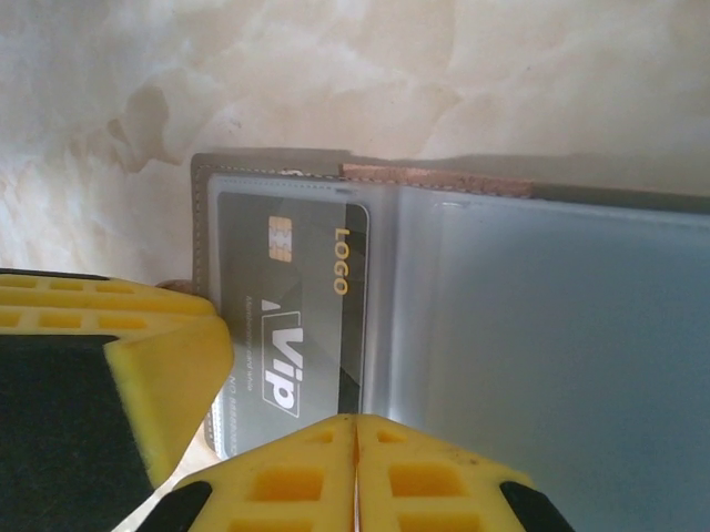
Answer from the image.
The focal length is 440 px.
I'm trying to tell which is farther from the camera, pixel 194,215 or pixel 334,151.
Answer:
Pixel 194,215
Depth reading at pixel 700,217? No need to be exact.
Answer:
~66 mm
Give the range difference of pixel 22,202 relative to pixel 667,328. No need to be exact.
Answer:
~154 mm
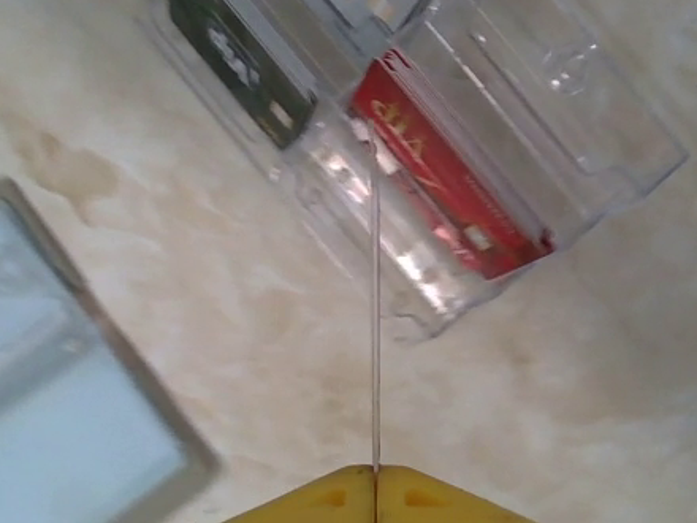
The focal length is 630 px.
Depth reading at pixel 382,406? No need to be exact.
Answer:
~281 mm
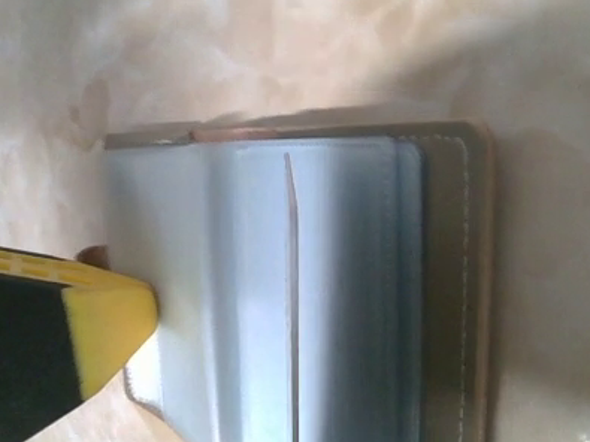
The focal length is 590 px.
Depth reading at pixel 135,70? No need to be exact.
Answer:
~206 mm
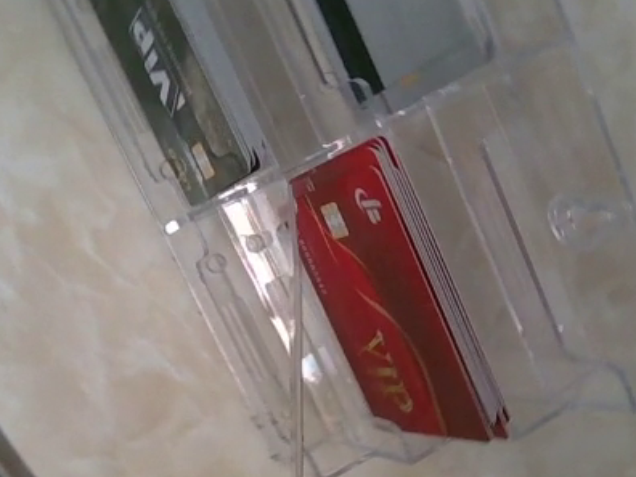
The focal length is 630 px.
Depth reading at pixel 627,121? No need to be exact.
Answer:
~300 mm
